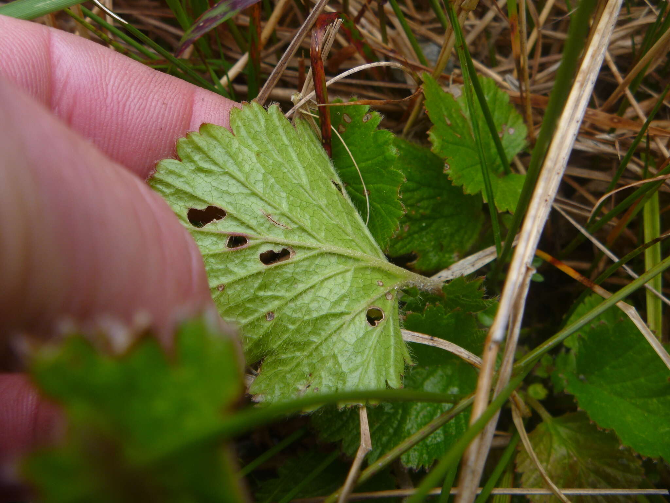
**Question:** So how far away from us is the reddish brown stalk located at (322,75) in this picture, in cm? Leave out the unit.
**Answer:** 7.5

